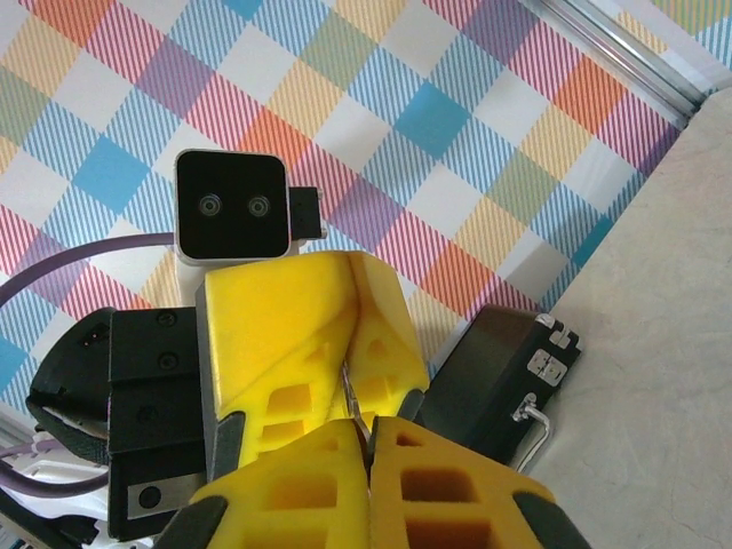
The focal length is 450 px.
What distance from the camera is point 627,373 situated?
1.422 ft

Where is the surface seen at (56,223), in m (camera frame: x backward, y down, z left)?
(-0.672, -0.079, 0.459)

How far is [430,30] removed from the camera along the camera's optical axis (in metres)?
0.670

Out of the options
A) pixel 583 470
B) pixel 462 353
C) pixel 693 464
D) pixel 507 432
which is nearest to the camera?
pixel 693 464

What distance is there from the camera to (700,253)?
44.7 centimetres

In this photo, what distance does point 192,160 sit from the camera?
0.542 feet

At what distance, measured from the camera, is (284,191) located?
0.177m

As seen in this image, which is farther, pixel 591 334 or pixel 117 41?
pixel 117 41

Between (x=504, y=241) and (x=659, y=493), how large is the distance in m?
0.430

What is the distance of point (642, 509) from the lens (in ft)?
1.104

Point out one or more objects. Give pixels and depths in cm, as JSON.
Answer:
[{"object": "key", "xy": [357, 410], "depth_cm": 9.5}]

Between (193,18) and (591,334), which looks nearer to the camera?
(591,334)

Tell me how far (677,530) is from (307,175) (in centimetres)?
58.0

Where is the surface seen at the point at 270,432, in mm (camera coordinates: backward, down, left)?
(-97, 34, 20)

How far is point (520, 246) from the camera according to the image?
0.706 metres

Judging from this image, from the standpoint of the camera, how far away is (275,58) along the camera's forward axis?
664 millimetres

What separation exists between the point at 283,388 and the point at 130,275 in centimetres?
68.7

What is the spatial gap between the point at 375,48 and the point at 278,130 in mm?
191
